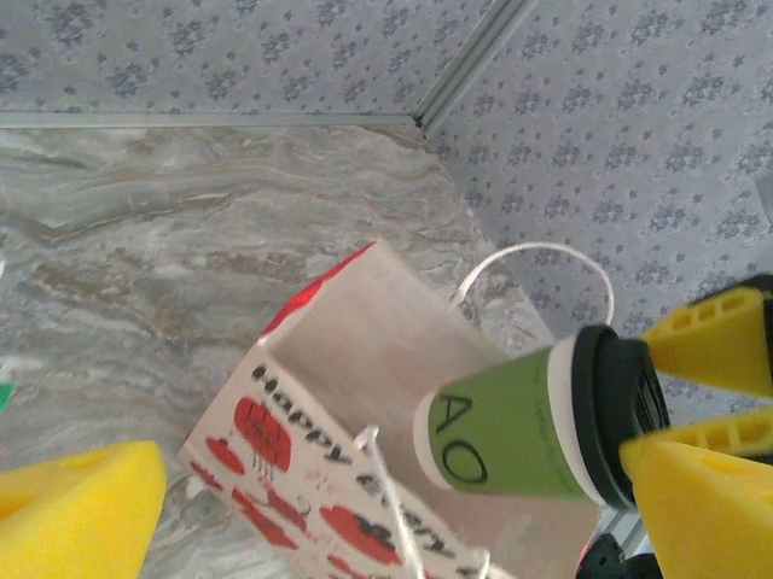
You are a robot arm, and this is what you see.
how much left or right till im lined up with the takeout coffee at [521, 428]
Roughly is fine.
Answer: 6 centimetres to the right.
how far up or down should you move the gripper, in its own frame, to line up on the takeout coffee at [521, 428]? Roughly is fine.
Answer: 8 centimetres down.
